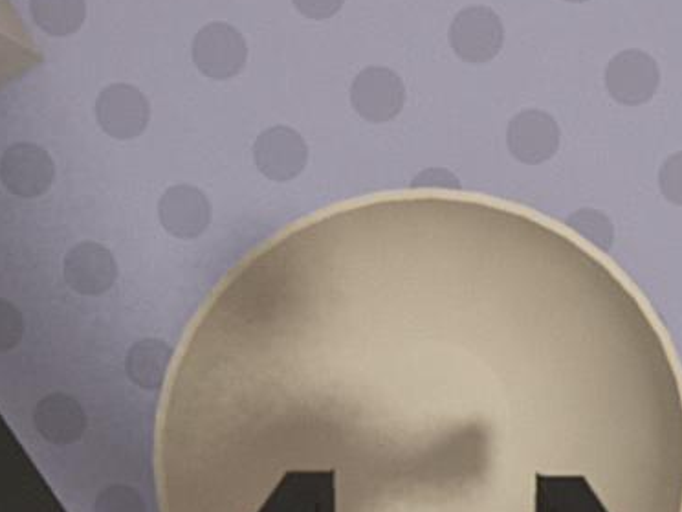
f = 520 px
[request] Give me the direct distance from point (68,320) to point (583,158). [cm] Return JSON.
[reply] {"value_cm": 22.2}
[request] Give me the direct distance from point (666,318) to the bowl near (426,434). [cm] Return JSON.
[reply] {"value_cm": 11.1}
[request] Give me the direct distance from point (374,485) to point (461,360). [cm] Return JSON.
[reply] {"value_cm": 6.4}
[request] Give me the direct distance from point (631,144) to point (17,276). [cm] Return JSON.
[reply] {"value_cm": 25.7}
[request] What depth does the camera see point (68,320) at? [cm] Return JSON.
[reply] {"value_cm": 23.8}
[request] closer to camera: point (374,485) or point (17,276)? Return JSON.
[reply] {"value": "point (374,485)"}
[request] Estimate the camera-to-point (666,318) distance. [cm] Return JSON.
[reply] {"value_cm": 19.6}
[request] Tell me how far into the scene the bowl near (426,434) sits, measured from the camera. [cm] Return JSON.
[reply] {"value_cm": 20.6}
